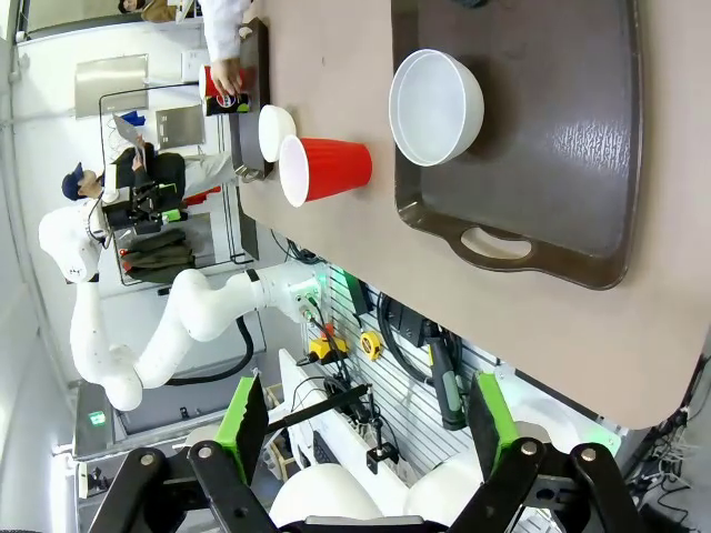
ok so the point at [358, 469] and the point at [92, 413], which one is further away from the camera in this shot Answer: point at [92, 413]
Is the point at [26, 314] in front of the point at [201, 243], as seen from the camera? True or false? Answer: True
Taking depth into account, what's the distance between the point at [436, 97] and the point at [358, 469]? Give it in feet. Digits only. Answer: 3.2
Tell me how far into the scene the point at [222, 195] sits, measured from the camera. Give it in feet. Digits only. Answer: 13.8
